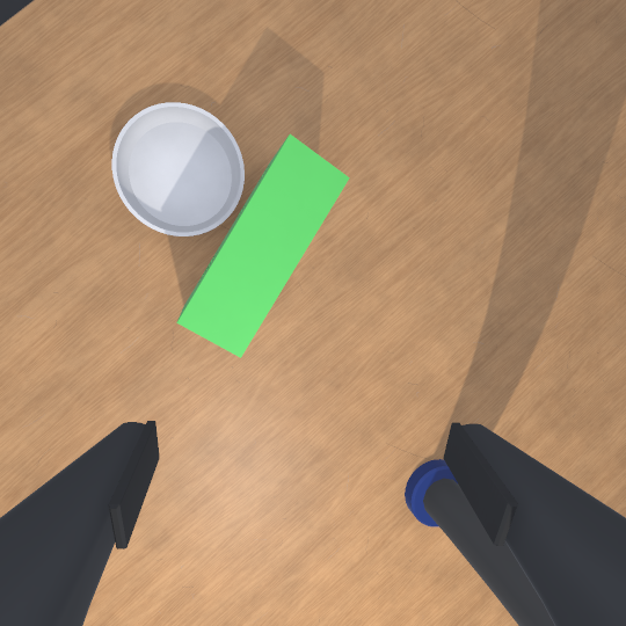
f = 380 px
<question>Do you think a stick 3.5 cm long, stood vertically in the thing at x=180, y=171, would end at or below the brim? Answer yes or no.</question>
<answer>no</answer>
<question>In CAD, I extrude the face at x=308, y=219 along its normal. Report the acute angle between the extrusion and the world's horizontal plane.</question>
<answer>90°</answer>
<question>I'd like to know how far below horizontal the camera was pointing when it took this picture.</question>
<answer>72°</answer>
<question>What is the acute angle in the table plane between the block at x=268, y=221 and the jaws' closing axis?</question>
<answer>59°</answer>
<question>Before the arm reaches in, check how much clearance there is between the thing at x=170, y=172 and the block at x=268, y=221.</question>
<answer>0.7 cm</answer>
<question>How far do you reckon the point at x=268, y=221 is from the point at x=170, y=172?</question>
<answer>15.0 cm</answer>
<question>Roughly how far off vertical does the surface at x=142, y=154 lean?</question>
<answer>90°</answer>
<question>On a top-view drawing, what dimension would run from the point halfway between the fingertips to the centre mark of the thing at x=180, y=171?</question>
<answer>13.8 cm</answer>
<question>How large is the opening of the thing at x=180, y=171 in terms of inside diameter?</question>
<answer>12.3 cm</answer>
